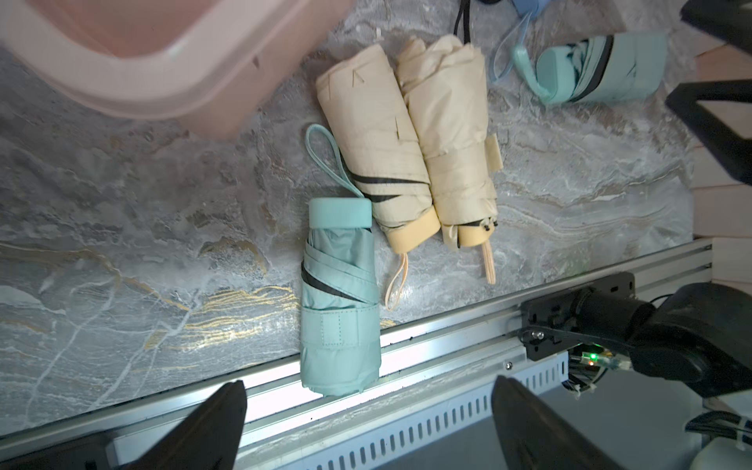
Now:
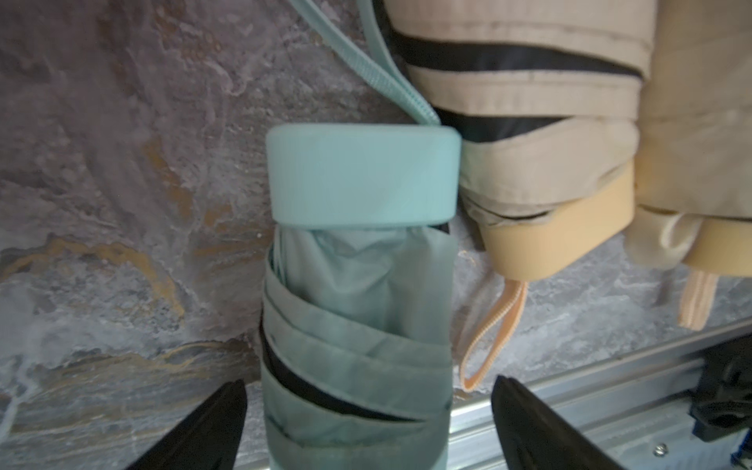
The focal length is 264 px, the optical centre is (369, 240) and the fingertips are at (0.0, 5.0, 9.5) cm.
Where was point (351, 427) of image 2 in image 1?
[338, 301]
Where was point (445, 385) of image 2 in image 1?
[374, 291]
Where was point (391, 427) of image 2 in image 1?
[353, 302]
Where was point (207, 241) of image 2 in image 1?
[279, 240]
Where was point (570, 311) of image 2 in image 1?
[438, 278]
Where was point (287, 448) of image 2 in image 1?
[313, 311]
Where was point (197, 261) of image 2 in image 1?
[274, 248]
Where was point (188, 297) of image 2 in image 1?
[268, 264]
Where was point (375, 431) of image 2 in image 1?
[347, 303]
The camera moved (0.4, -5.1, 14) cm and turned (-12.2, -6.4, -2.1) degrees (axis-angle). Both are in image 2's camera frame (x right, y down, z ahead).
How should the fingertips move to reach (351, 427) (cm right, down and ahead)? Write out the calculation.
In image 1: (338, 301)
Lens distortion: small
Corrected for the turn = (338, 301) rotated by (12.2, 6.4, 2.1) degrees = (367, 243)
Shift in y = 243 - 427 = -184 px
Pixels from centre = 243 - 240 = 3 px
Depth = (focal length * move down - pixels from centre * move ahead) / shift = (264 * (-5.1) - 3 * 14) / (-184) = (-1346.4 - 42) / (-184) = -1388.4 / (-184) = 7.5 cm
Right of the camera ~ -0.5 cm
Down from the camera ~ 5.0 cm
Offset = (right, down, depth) - fingertips = (-0.5, 5.0, 7.5) - (0.0, 5.0, 9.5) = (-0.5, 0.0, -2.0) cm
Is that point where the fingertips would close? yes
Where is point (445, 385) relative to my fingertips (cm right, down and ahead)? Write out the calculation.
In image 1: (374, 291)
Lens distortion: small
Corrected for the turn = (374, 291) rotated by (12.2, 6.4, 2.1) degrees = (403, 235)
Shift in y = 235 - 385 = -150 px
Pixels from centre = 235 - 240 = -5 px
Depth = (focal length * move down - pixels from centre * move ahead) / shift = (264 * (-5.1) - (-5) * 14) / (-150) = (-1346.4 - (-70)) / (-150) = -1276.4 / (-150) = 8.5 cm
Right of the camera ~ 2.5 cm
Down from the camera ~ 4.4 cm
Offset = (right, down, depth) - fingertips = (2.5, 4.4, 8.5) - (0.0, 5.0, 9.5) = (2.5, -0.6, -1.0) cm
Is that point where the fingertips would close? maybe
